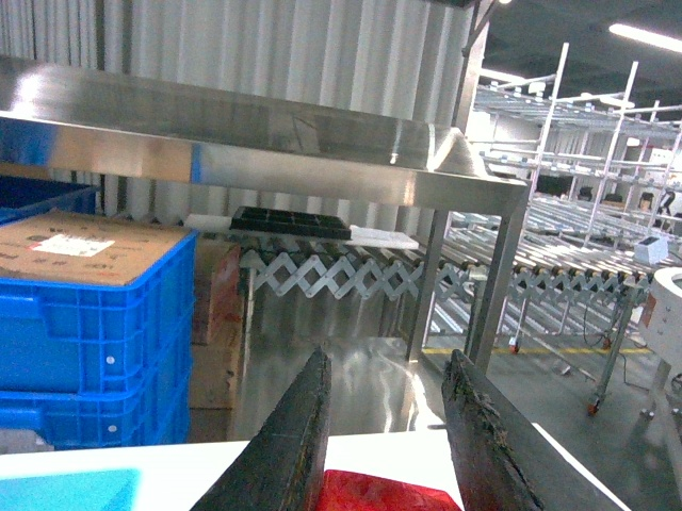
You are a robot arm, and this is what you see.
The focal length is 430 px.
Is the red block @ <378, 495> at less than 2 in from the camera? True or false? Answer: False.
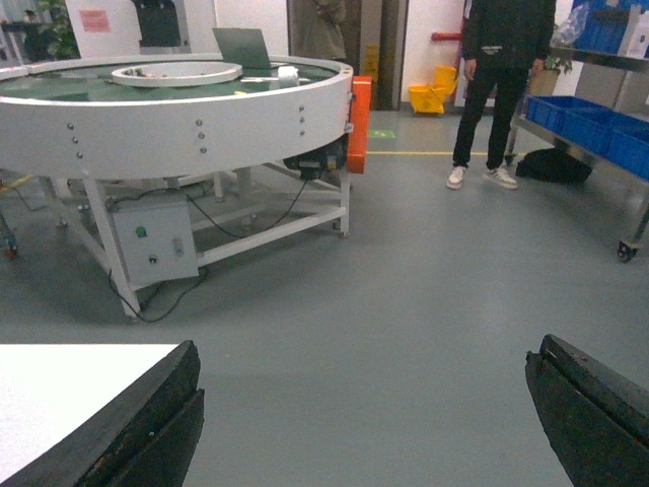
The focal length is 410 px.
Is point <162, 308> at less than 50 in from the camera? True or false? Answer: False.
